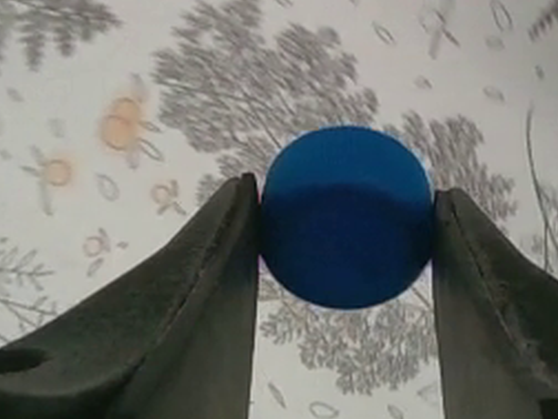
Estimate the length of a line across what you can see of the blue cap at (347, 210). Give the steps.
True span ≈ 3.1 cm
Edges: (347, 127), (347, 309)
Span in the image = 309 - 127 = 182 px
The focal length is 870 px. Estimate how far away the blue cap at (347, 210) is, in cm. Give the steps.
Distance = focal length * true span / span in the image = 870 * 3.1 / 182 = 14.8 cm
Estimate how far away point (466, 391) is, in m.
0.106
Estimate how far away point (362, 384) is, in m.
0.267
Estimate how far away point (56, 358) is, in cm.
7.5
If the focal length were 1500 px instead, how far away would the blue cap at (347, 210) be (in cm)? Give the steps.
Distance = focal length * true span / span in the image = 1500 * 3.1 / 182 = 25.5 cm
